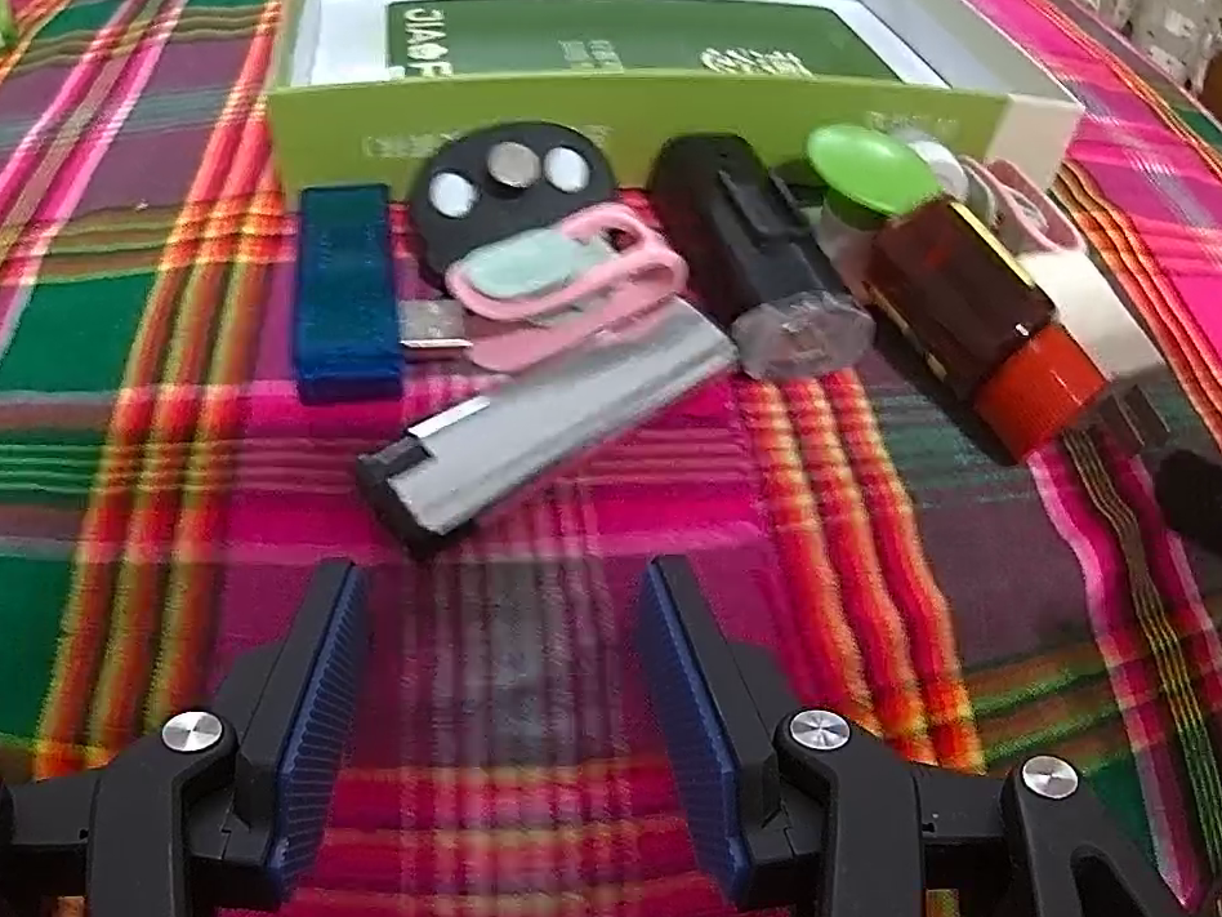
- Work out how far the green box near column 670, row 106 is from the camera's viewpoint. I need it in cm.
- ~18.1 centimetres
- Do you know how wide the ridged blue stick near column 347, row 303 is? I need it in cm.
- ~2.1 centimetres
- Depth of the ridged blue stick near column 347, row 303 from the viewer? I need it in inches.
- ~6.0 inches
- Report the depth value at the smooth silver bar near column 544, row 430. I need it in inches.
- ~5.6 inches
